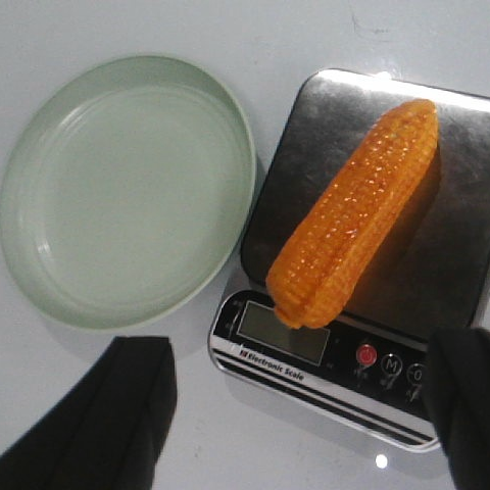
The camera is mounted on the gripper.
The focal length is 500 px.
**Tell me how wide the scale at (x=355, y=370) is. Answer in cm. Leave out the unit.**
13.8

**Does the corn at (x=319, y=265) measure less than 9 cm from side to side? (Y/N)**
Y

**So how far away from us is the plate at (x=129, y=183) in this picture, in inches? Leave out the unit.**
14.5

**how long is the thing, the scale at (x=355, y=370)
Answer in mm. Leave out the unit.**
197

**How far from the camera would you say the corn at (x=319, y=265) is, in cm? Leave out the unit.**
24.8

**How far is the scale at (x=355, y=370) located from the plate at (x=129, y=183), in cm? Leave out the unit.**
21.0

